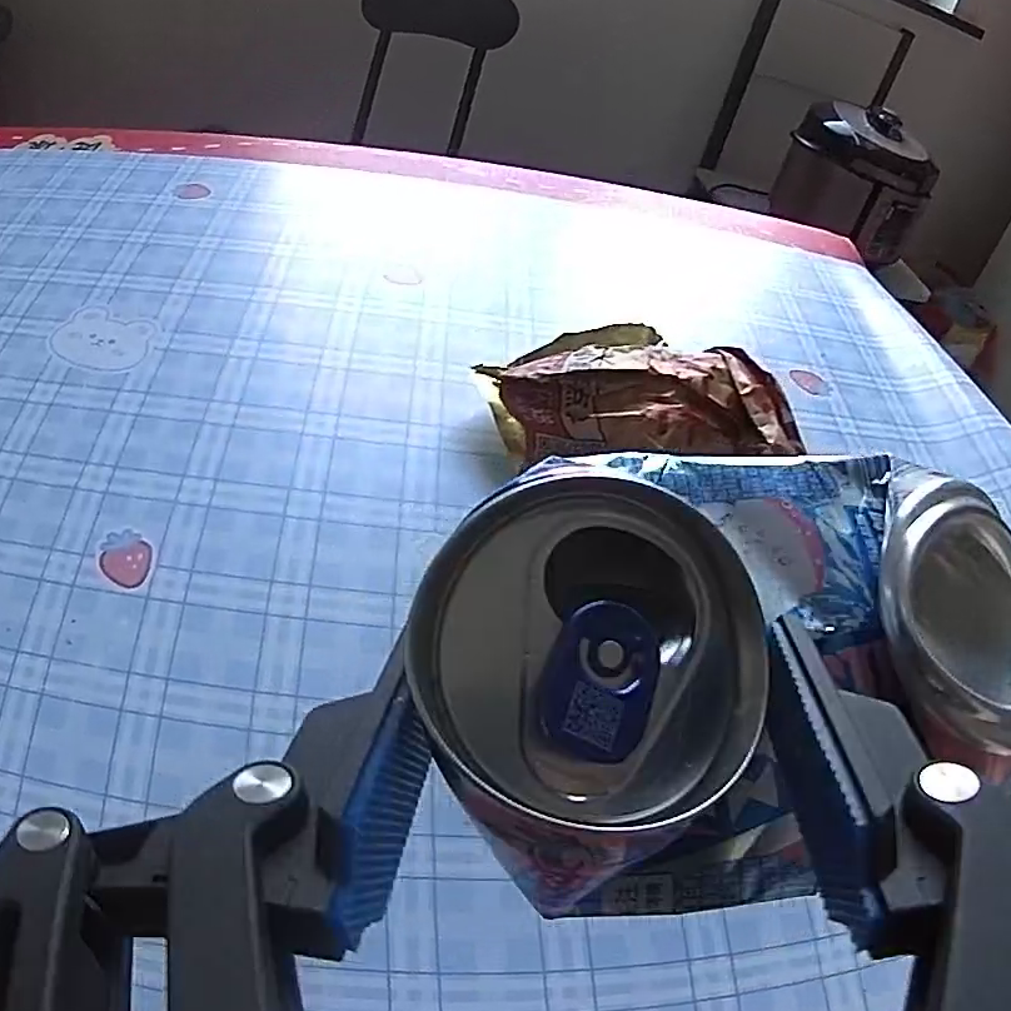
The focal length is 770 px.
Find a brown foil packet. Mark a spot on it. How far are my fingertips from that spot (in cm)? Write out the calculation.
Where the fingertips would meet: pixel (602, 650), depth ≈ 13.1 cm
Brown foil packet: pixel (613, 388), depth ≈ 32.3 cm
Ahead = object depth - fingertip depth = 32.3 - 13.1 = 19.2 cm
Right of the fingertips ≈ 0.4 cm
Down from the fingertips ≈ -6.0 cm
Straight-line distance = √(ahead² + right² + down²) = √(19.2² + 0.4² + (-6.0)²) = 20.1 cm
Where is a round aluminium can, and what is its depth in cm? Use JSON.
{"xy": [586, 626], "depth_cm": 10.2}
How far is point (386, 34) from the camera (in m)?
1.03
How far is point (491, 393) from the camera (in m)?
0.40
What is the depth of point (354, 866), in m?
0.07
